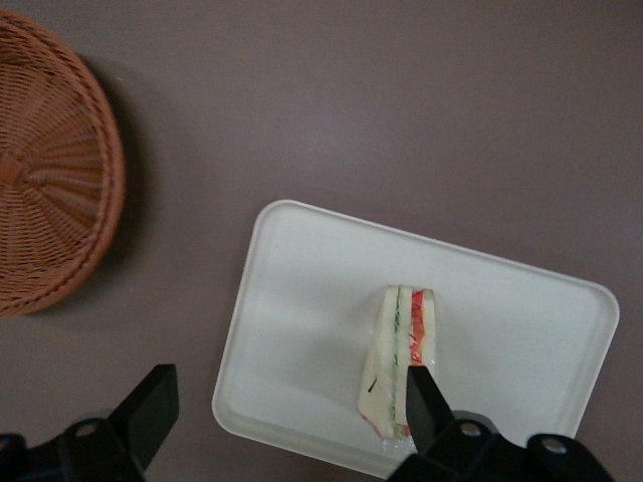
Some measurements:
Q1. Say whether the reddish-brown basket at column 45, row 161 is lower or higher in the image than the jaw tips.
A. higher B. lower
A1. A

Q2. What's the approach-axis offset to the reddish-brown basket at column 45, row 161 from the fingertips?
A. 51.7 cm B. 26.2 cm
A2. B

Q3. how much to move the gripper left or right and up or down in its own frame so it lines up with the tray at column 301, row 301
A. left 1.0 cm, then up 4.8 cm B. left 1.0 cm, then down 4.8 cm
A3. B

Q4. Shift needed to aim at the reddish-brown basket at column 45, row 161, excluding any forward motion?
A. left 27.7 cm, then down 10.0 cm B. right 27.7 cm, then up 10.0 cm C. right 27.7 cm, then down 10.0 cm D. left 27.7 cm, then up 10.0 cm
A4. D

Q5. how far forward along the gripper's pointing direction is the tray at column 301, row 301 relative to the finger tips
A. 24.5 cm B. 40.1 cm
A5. A

